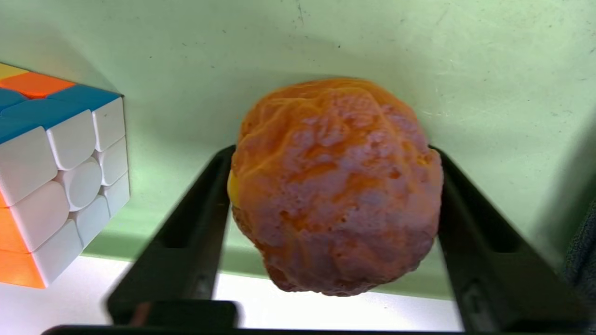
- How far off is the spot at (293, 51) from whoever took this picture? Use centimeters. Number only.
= 10.6
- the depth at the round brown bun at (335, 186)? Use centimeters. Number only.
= 7.2
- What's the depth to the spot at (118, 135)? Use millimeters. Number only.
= 125
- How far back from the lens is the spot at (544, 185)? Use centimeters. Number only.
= 12.2
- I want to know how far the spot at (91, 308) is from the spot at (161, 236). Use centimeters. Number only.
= 19.4
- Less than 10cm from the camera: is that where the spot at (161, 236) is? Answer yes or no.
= Yes
